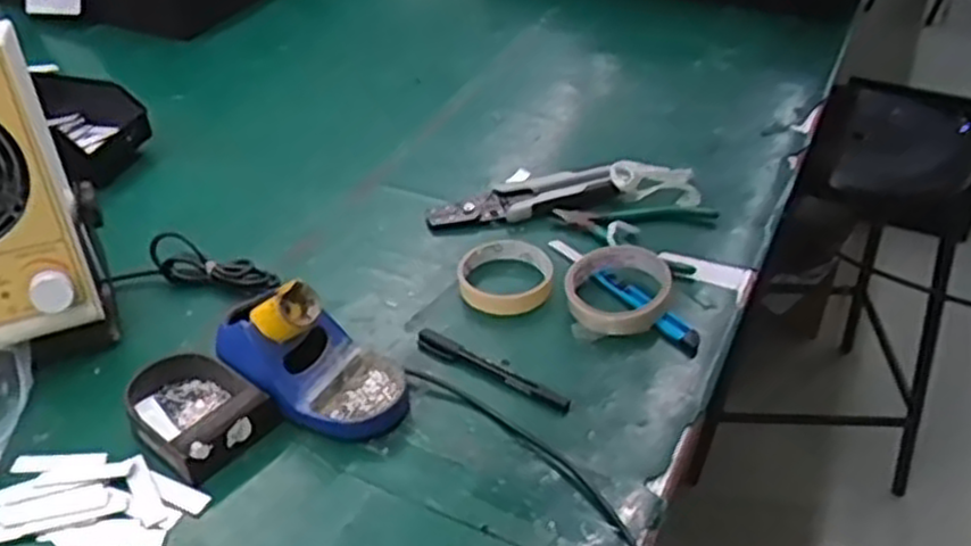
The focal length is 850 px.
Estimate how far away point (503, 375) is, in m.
0.658
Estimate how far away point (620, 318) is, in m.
0.703
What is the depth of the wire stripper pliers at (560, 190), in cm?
84.7
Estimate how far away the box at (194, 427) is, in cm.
61.7
